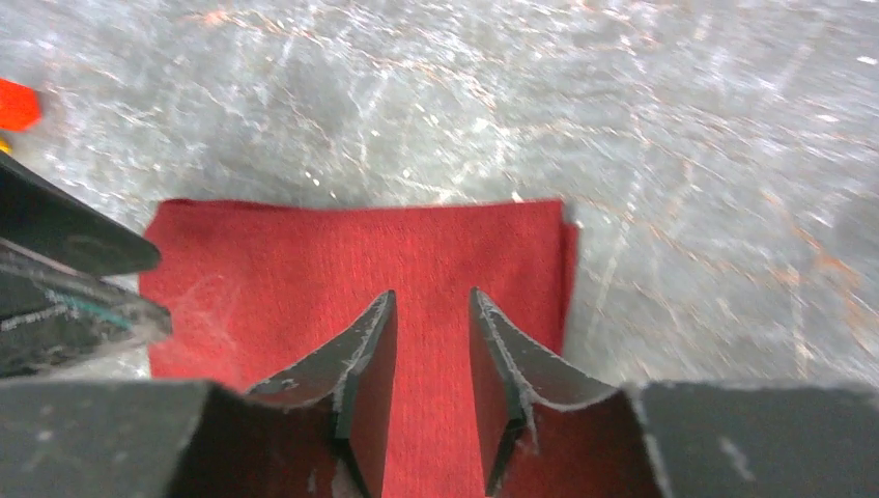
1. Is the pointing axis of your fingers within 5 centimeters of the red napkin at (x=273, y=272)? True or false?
False.
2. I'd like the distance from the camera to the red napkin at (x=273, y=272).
About 24.6 centimeters.
